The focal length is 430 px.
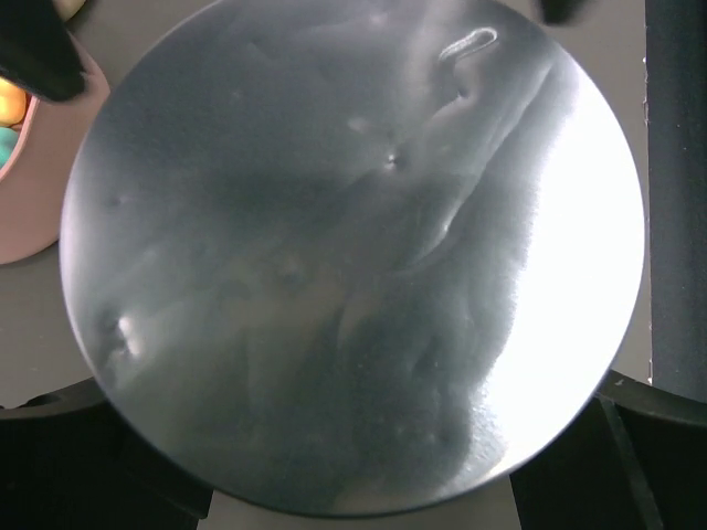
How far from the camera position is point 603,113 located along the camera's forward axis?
2.50 inches

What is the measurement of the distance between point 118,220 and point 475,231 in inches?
2.04

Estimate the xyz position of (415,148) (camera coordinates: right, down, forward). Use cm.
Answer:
(0.8, -1.7, 6.3)

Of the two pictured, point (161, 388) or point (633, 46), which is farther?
point (633, 46)

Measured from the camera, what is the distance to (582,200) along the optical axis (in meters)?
0.061

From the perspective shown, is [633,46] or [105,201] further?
[633,46]

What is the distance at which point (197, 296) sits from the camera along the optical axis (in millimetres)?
60

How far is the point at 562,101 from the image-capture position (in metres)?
0.064

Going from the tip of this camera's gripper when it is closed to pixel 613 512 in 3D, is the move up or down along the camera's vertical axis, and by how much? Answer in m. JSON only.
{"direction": "down", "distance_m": 0.021}

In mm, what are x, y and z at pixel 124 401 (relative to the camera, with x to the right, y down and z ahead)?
(-32, 18, 58)

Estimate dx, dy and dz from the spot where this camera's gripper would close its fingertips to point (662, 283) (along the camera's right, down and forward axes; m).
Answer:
(0.117, -0.012, 0.017)

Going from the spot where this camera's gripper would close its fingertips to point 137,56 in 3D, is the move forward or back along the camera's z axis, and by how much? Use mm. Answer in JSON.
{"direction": "forward", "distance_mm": 42}

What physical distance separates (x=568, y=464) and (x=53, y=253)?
0.613 ft

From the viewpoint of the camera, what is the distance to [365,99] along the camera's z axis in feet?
0.215

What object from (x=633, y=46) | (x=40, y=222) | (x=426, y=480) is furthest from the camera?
(x=633, y=46)

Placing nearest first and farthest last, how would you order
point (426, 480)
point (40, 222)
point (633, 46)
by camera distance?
point (426, 480)
point (40, 222)
point (633, 46)

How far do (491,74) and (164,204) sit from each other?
53 millimetres

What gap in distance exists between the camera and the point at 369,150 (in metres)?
0.064

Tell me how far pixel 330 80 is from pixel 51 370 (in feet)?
0.510

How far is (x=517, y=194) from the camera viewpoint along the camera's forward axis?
6.1cm

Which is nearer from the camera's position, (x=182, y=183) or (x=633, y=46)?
(x=182, y=183)

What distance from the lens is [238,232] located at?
0.061 m

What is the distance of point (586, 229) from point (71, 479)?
8.1 centimetres

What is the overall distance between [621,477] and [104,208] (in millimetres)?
86

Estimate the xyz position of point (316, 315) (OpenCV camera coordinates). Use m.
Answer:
(-0.006, 0.007, 0.058)

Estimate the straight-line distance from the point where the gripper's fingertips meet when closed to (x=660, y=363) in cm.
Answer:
11.1

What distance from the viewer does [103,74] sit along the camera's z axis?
0.179 meters
